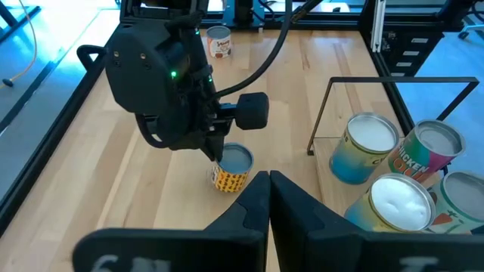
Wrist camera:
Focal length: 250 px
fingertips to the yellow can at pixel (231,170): 0.295 m
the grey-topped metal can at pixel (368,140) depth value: 0.324 m
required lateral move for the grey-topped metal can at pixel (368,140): Right
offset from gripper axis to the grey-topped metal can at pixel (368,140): 0.155 m to the right and 0.058 m down
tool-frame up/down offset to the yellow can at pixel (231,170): 0.130 m down
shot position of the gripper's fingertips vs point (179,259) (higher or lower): Higher
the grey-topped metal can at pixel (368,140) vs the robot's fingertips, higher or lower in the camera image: Higher
